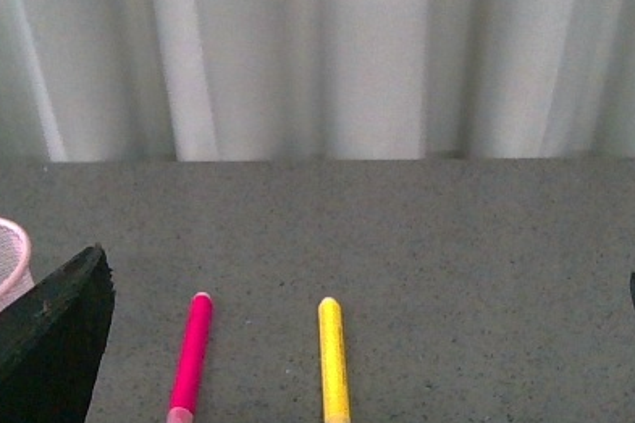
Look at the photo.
> Looking at the gripper, is the pink pen @ [194, 339] off to its left or its right?
left
> Report the pink pen @ [194, 339]'s offset above or below the gripper's aim line in the gripper's own frame. I need it in cm.
26.9 down
> How far is the yellow marker @ [332, 328] from the end of the gripper fingers? I need it in cm. Number only.
35.5
